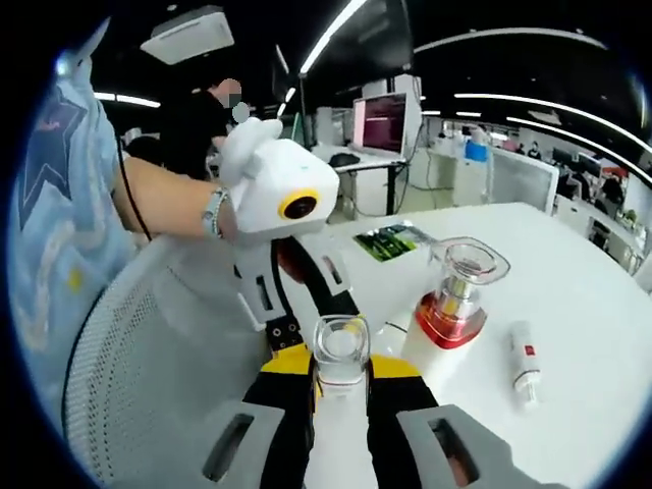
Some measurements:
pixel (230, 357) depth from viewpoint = 0.216 metres
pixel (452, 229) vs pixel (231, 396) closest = pixel (231, 396)
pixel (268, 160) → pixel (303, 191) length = 0.029 metres
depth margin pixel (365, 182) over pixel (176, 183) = 1.741 metres
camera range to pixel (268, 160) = 0.116 metres
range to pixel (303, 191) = 0.124 metres
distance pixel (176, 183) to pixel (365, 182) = 1.886 metres
